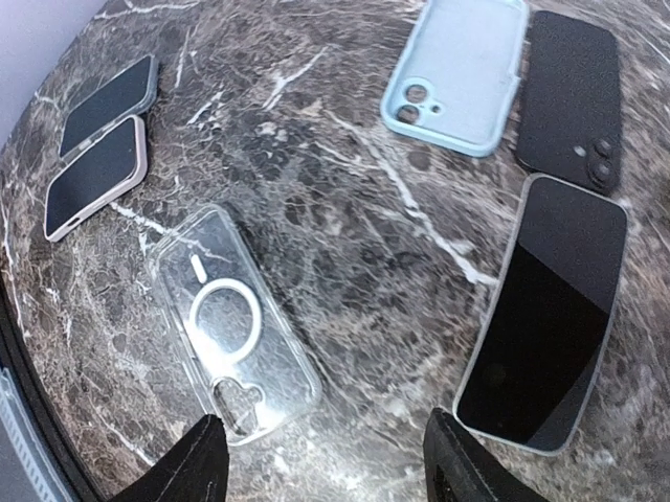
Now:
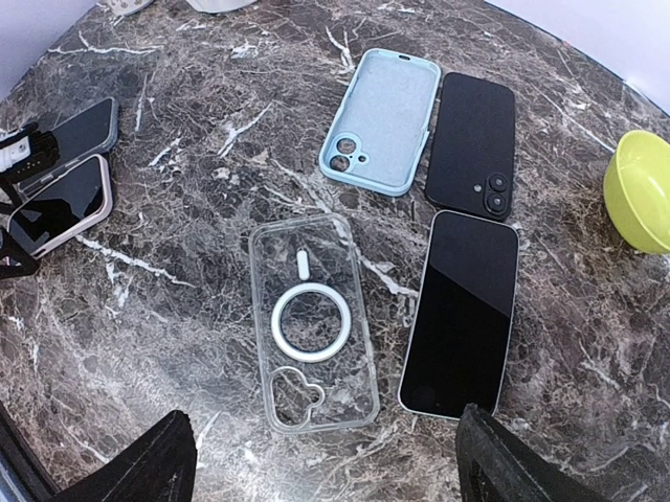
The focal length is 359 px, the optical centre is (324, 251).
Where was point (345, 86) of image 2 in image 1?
[413, 24]
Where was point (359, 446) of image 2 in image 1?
[409, 468]
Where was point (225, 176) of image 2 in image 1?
[271, 131]
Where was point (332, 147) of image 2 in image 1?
[398, 95]
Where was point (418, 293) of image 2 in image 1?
[499, 282]
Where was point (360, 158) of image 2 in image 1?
[433, 108]
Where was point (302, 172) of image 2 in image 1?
[361, 125]
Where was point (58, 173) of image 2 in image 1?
[95, 137]
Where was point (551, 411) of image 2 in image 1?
[642, 445]
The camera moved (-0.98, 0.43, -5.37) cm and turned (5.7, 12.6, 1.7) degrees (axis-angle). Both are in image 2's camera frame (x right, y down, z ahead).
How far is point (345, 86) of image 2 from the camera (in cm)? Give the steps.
Match in image 1: (413, 24)
Lens distortion: too large to triangulate
Estimated depth ~ 30.9 cm
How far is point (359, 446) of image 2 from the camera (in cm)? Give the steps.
Match in image 1: (409, 468)
Lens distortion: too large to triangulate
Estimated depth ~ 21.9 cm
